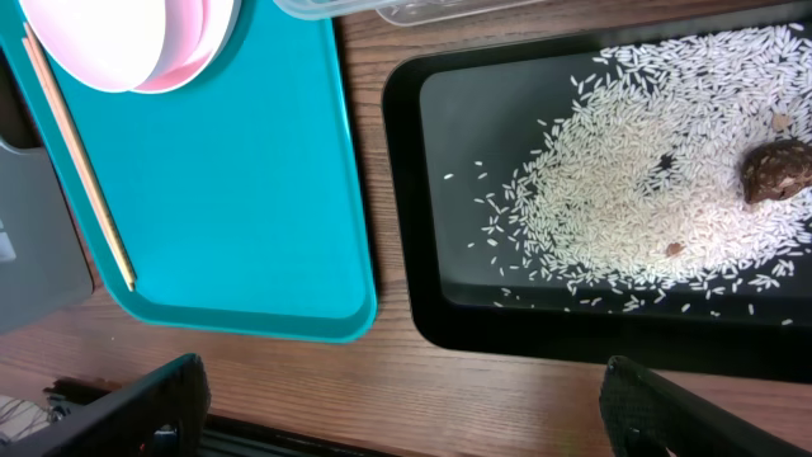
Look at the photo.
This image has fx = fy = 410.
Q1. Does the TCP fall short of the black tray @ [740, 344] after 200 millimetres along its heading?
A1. No.

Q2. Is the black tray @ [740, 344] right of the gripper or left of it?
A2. It's right for the black tray @ [740, 344].

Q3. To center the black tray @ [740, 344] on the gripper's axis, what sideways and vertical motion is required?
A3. Move 200 millimetres to the right and 93 millimetres down.

